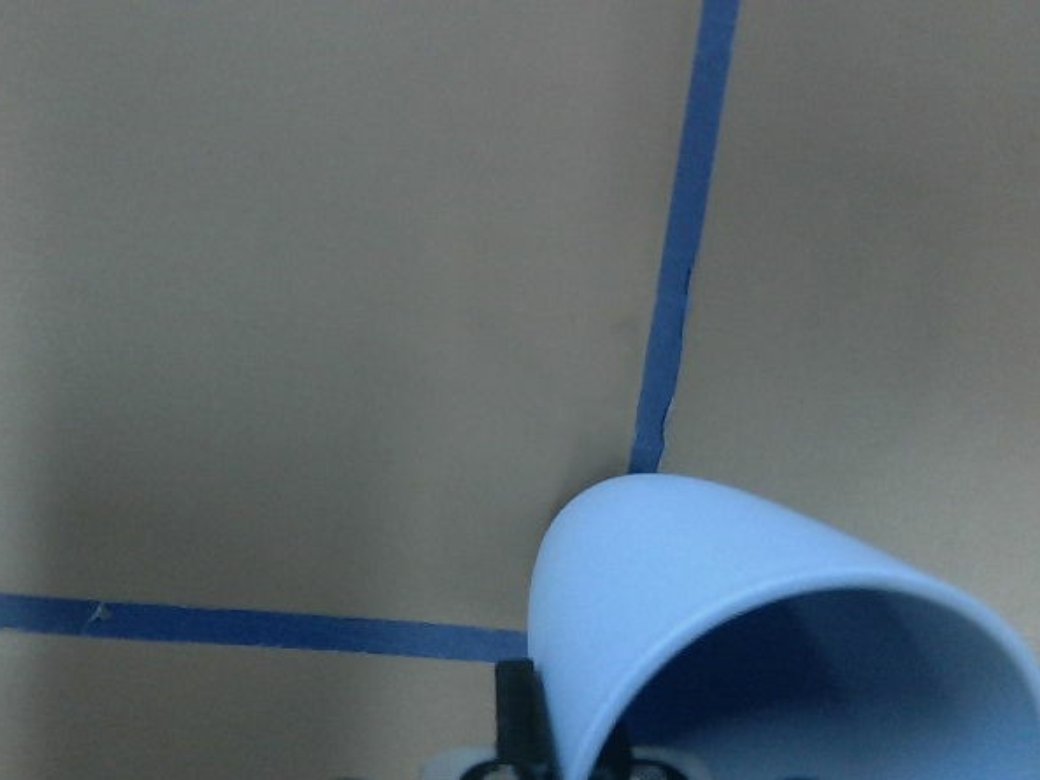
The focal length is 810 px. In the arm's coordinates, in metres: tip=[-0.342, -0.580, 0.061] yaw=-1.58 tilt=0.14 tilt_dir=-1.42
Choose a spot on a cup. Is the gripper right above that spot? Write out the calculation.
Cup: at (895, 693)
Spot straight below the gripper: (498, 607)
Error right in the image: about 0.066 m
Error up in the image: about 0.005 m (measured parallel to the ground, though from here the point appears below the landing spot)
Image right, in the arm's axes = (cos(yaw), sin(yaw)) = (cos(-1.58), sin(-1.58)) = (-0.009, -1.000)
Image up, in the arm's axes = (-sin(yaw), cos(yaw)) = (1.000, -0.009)
Move = error right * image right + error up * image up = 0.066 * (-0.009, -1.000) + 0.005 * (1.000, -0.009) = (0.004, -0.066) m
Target = tip + move = (-0.342, -0.580) + (0.004, -0.066) = (-0.338, -0.646) m
Length of the move = sqrt(0.004^2 + (-0.066)^2) = 0.066 m
Lined up (within 0.02 m)? 0.066 >= 0.02, so no
